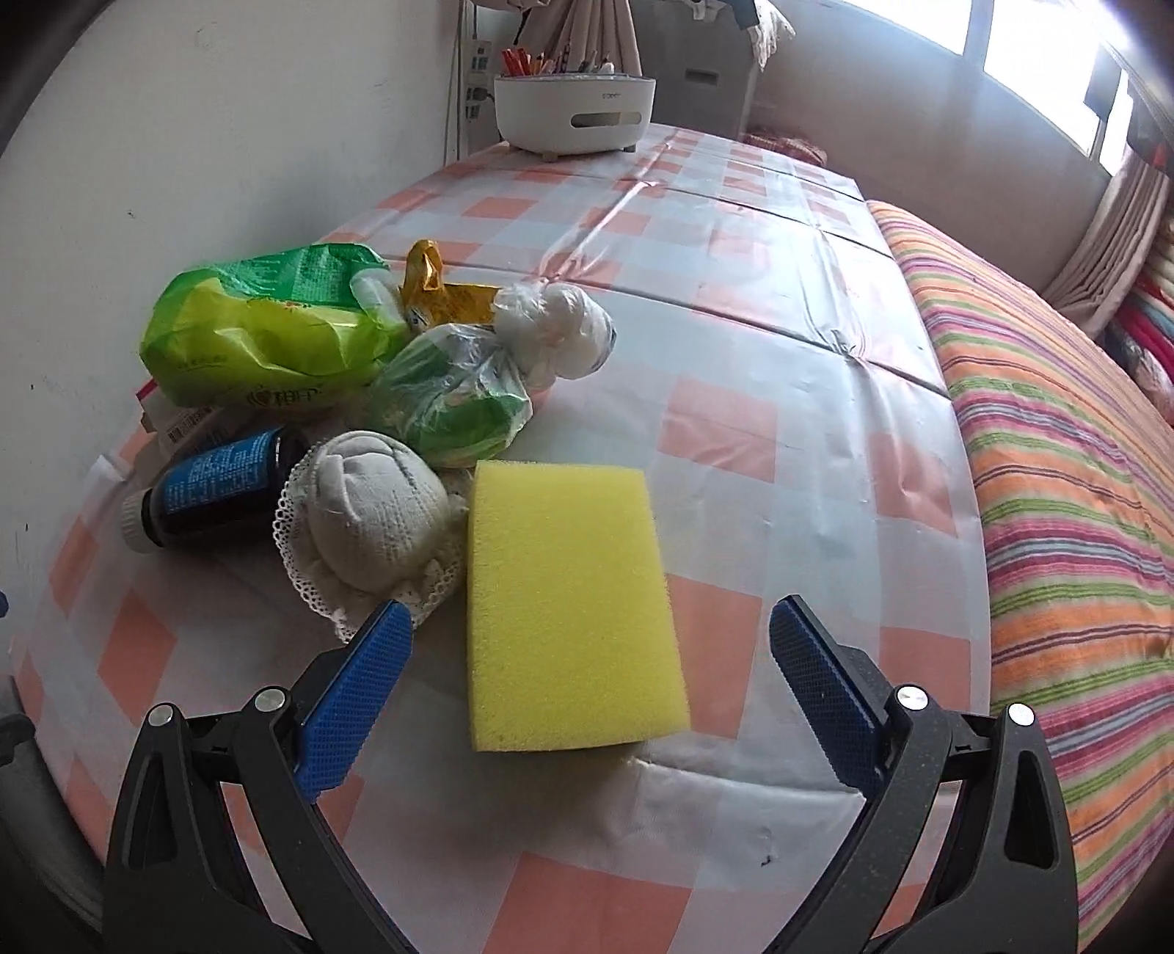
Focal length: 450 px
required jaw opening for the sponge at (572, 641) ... 56 mm
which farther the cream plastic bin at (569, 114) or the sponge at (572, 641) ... the cream plastic bin
